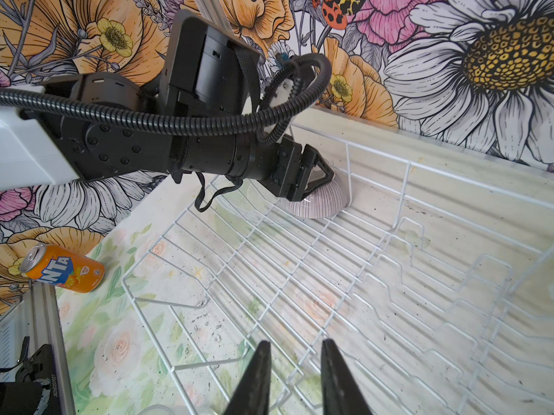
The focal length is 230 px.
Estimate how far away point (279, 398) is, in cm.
29.3
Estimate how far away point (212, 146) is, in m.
0.233
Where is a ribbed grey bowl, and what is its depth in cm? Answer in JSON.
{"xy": [325, 202], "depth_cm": 34.8}
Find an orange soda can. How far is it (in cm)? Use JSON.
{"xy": [53, 265], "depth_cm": 42.7}
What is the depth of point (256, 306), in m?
0.366
